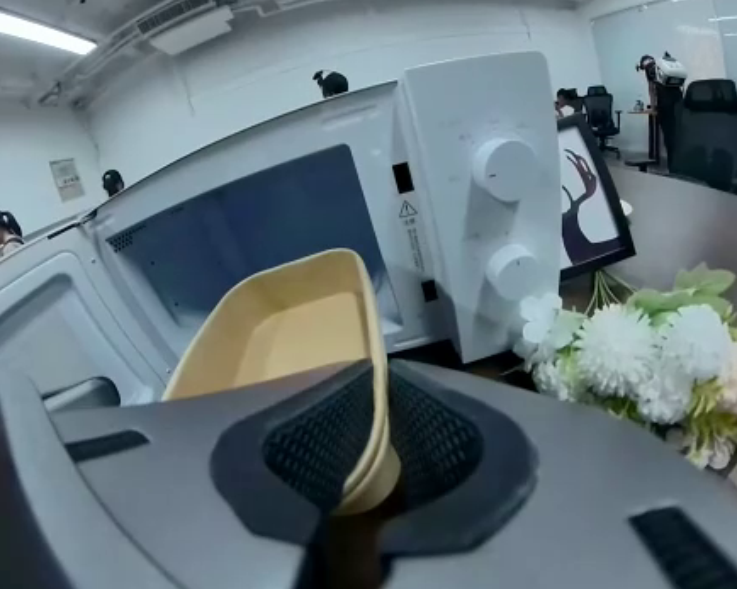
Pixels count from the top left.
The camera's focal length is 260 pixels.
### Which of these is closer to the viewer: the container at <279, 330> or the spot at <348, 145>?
The spot at <348, 145> is closer to the camera.

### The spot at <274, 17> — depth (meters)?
Looks like 1.987 m.

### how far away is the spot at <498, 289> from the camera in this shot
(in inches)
It's roughly 6.7 in from the lens.

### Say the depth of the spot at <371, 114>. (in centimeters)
Around 14.8 cm.

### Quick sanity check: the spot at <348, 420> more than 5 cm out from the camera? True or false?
true

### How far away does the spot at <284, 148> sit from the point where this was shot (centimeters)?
The camera is 16.2 cm from the spot at <284, 148>.

